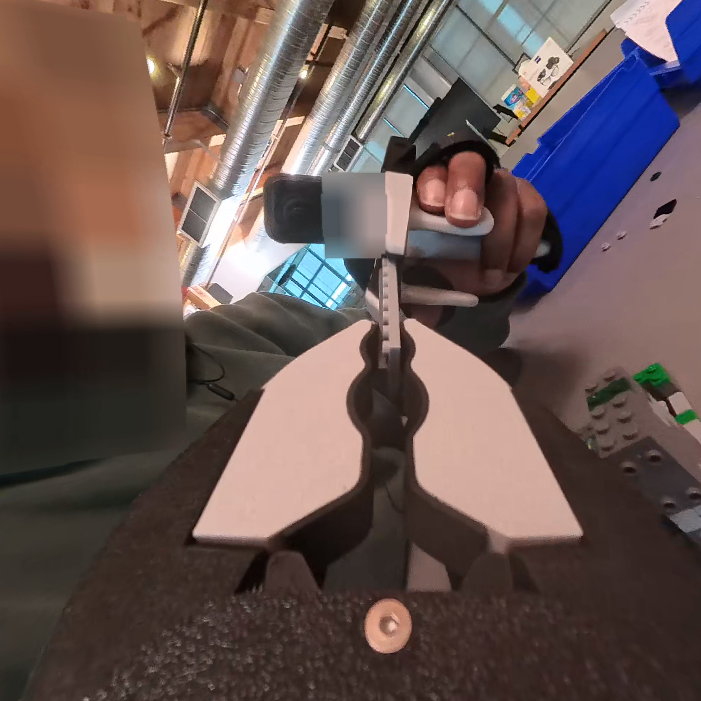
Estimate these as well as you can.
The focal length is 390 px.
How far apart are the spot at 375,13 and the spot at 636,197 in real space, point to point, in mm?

It's about 5514 mm.

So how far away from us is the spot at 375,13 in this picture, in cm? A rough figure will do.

I'd say 450 cm.

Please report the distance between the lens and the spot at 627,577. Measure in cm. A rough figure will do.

Maybe 5 cm.

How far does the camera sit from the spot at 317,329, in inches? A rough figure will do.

The spot at 317,329 sits about 18 in away.

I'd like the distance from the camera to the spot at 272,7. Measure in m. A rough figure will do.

Roughly 3.56 m.

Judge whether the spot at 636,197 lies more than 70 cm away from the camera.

No.

